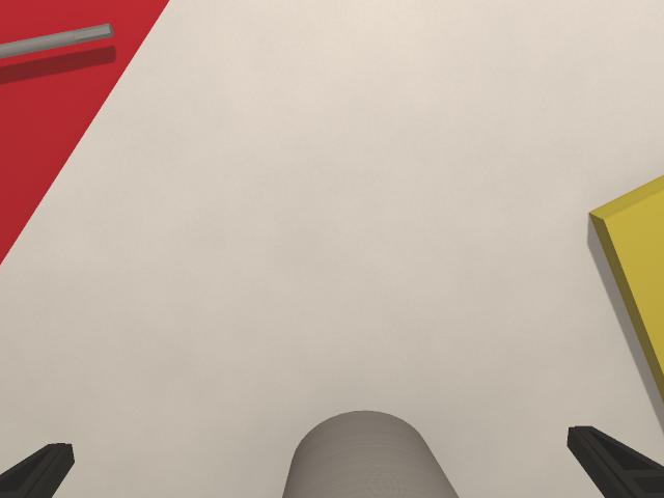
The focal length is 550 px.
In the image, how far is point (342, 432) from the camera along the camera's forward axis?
187 millimetres

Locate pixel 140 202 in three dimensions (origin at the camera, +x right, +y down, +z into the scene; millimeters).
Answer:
(-61, -15, 174)

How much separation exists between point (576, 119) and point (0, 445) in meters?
0.228

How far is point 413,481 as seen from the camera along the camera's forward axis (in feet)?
0.523

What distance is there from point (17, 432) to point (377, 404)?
13.0 cm

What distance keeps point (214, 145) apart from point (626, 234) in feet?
0.433

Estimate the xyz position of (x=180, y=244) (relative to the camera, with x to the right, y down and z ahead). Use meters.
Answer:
(-0.050, -0.001, 0.178)

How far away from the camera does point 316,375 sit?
0.196 m

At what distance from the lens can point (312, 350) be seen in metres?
0.192

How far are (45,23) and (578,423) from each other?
22.4cm

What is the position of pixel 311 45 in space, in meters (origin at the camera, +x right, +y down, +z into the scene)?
(-0.006, -0.060, 0.162)

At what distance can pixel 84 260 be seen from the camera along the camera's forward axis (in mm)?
178

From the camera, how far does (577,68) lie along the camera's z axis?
0.551ft

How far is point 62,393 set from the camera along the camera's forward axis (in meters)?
0.193

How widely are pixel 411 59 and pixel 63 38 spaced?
99 mm

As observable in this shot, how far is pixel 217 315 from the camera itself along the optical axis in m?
0.187

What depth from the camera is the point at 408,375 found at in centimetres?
19.7
